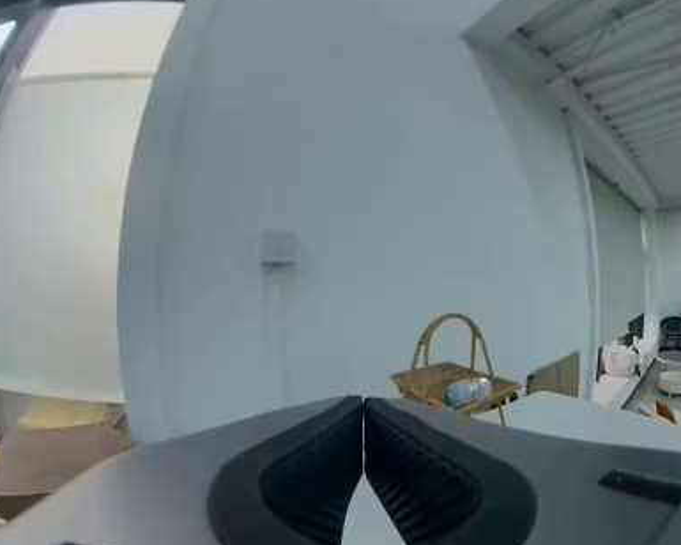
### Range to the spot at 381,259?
About 76.7 cm from the camera.

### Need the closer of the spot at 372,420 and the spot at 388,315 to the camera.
the spot at 372,420

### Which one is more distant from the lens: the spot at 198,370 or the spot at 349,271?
Farther: the spot at 349,271

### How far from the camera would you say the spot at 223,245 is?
Somewhere near 61.4 cm.

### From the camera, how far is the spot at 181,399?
Estimated at 55.4 cm.

